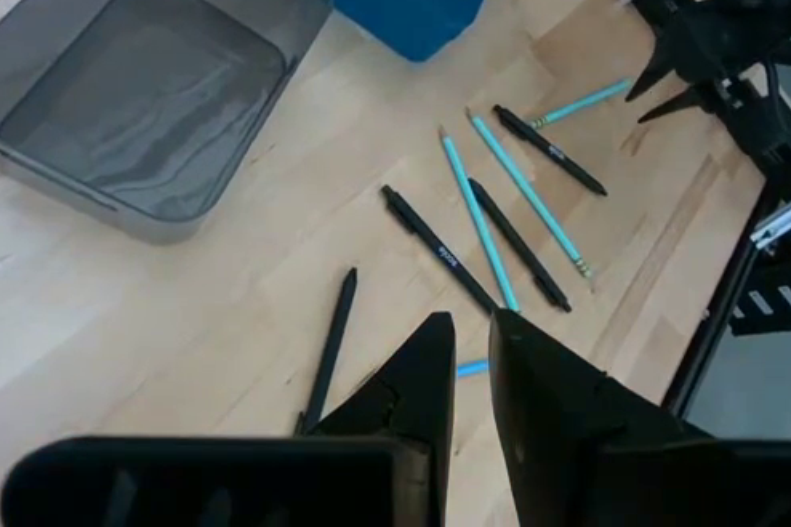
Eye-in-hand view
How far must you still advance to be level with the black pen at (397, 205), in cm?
approximately 29 cm
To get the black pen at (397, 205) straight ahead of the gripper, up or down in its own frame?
down
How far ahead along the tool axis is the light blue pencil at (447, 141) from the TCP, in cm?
approximately 35 cm
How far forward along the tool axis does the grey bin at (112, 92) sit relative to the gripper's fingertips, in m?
approximately 0.25 m
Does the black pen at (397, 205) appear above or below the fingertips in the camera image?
above
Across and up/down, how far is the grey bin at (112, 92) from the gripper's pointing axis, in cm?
left: 21 cm, then up: 3 cm
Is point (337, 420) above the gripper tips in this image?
nope
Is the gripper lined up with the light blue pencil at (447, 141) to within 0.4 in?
nope
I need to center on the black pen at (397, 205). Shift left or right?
left
